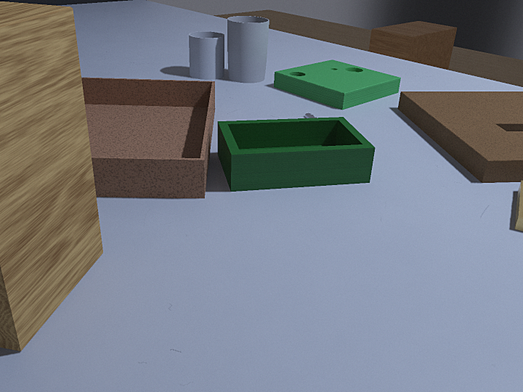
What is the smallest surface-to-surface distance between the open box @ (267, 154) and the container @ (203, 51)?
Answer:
9.7 inches
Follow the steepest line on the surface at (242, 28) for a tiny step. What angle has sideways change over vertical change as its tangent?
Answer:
0°
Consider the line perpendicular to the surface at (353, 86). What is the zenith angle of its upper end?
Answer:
1°
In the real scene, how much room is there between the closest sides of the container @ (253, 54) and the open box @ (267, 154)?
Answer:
8.9 inches
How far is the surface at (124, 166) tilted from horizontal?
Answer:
90°
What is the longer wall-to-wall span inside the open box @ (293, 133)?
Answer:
4.0 inches
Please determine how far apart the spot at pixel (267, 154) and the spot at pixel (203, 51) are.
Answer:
12.7 inches
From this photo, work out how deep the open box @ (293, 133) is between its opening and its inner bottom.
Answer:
1.0 inches
